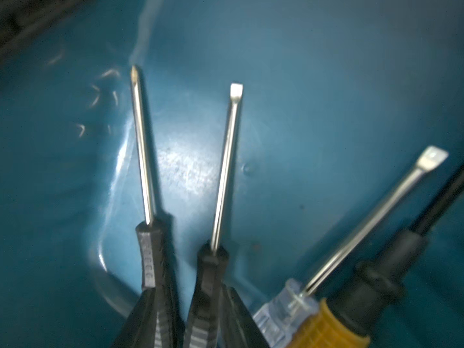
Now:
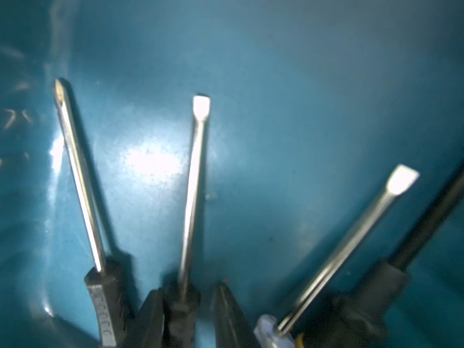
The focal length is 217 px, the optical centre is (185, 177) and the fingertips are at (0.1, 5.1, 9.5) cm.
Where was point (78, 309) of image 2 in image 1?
[125, 265]
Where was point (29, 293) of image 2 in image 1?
[89, 245]
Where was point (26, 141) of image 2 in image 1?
[106, 116]
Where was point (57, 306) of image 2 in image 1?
[109, 261]
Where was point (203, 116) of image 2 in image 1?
[237, 97]
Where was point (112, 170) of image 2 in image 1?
[168, 144]
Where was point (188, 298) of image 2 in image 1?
[218, 254]
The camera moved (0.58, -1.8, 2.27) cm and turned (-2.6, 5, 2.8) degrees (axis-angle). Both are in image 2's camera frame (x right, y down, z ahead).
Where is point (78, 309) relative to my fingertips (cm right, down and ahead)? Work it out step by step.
Match in image 1: (125, 265)
Lens distortion: small
Without the rotation = (125, 265) rotated by (2.6, -5, -2.8) degrees = (110, 259)
Parallax in y = 259 - 309 = -50 px
Pixels from centre = 259 - 177 = 82 px
Depth = (focal length · move down - pixels from centre · move ahead) / parallax = (217 · (-1.8) - 82 · 2.27) / (-50) = (-390.6 - 186.14) / (-50) = -576.74 / (-50) = 11.5 cm
Right of the camera ≈ -5.7 cm
Down from the camera ≈ 6.5 cm
From the fingertips = (right, down, depth) - fingertips = (-5.7, 6.5, 11.5) - (0.1, 5.1, 9.5) = (-5.8, 1.4, 2.0) cm
If I closed now, would that point be between the fingertips? no
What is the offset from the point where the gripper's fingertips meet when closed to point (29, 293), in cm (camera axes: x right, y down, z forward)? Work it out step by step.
Match in image 1: (89, 245)
Lens distortion: small
Without the rotation = (89, 245) rotated by (2.6, -5, -2.8) degrees = (70, 242)
Parallax in y = 242 - 293 = -51 px
Pixels from centre = 242 - 177 = 65 px
Depth = (focal length · move down - pixels from centre · move ahead) / parallax = (217 · (-1.8) - 65 · 2.27) / (-51) = (-390.6 - 147.55) / (-51) = -538.15 / (-51) = 10.6 cm
Right of the camera ≈ -7.6 cm
Down from the camera ≈ 5.3 cm
From the fingertips = (right, down, depth) - fingertips = (-7.6, 5.3, 10.6) - (0.1, 5.1, 9.5) = (-7.7, 0.2, 1.1) cm
If I closed now, would that point be between the fingertips? no
